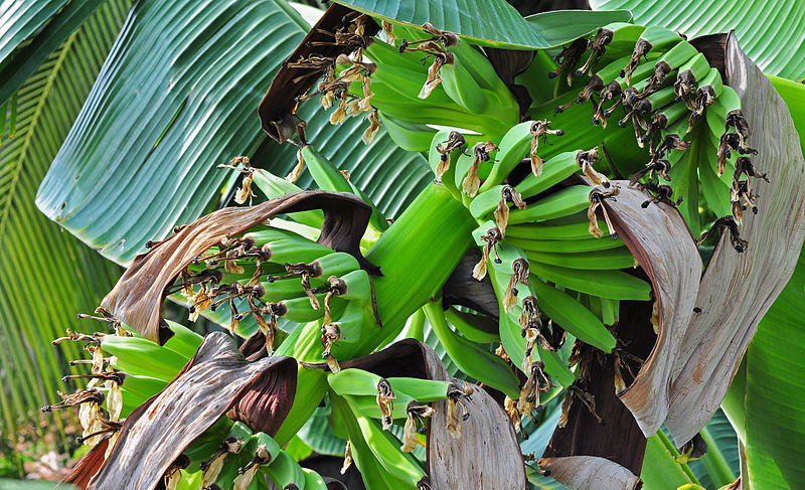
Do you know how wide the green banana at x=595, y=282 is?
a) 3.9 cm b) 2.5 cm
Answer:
b) 2.5 cm
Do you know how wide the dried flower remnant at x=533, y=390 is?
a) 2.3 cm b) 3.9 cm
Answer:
a) 2.3 cm
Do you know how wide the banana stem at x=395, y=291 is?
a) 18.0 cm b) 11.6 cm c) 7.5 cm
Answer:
c) 7.5 cm
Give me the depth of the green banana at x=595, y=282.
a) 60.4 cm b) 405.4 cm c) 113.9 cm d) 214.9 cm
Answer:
c) 113.9 cm
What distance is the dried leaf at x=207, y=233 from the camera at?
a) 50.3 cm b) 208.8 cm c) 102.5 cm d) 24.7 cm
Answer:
c) 102.5 cm
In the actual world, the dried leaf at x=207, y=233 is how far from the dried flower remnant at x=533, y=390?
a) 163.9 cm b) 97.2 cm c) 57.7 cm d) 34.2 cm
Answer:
d) 34.2 cm
